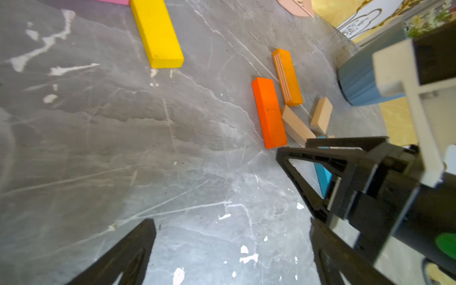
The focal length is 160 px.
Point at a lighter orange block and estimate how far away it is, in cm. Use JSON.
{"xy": [282, 56], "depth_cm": 25.6}
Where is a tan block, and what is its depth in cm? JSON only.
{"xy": [322, 115], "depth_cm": 27.8}
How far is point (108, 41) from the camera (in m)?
0.138
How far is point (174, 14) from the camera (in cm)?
17.9
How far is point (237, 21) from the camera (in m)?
0.236
